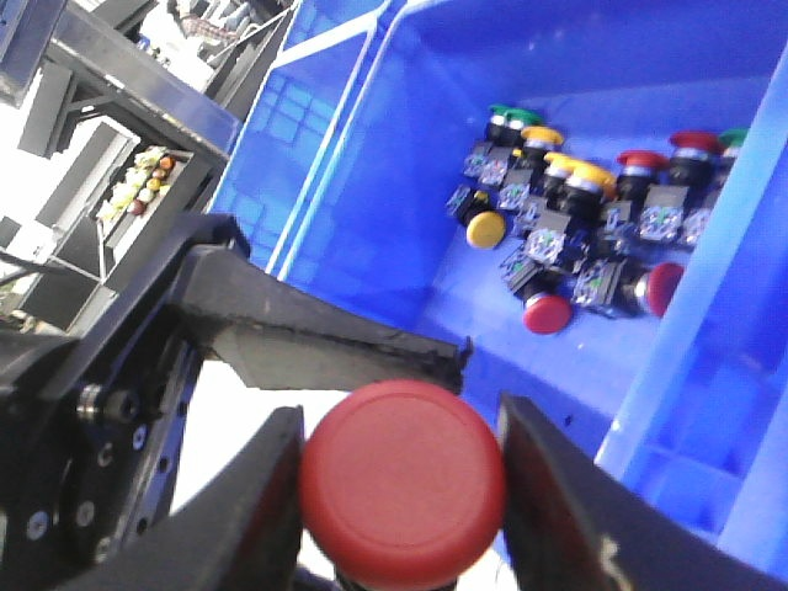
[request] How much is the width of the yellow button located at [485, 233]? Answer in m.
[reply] 0.037 m.
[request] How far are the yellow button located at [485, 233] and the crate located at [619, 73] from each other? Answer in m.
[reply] 0.177 m.
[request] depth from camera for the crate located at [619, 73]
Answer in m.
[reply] 0.497 m.
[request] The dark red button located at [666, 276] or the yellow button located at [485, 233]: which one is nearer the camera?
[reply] The dark red button.
